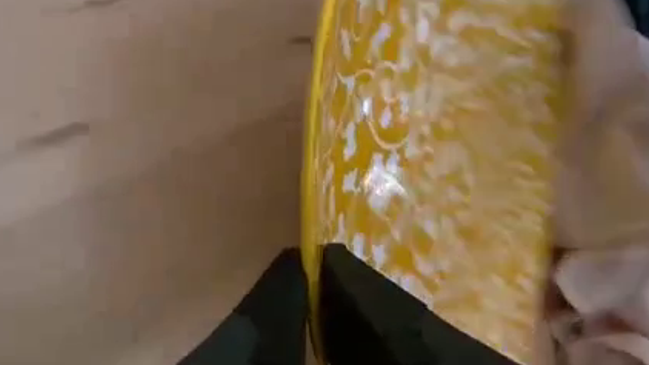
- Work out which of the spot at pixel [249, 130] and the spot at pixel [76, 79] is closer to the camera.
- The spot at pixel [76, 79]
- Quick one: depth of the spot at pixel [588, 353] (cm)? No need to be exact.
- 27 cm
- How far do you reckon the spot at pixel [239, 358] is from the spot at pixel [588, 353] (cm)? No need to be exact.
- 26 cm
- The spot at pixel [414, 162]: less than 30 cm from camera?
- Yes
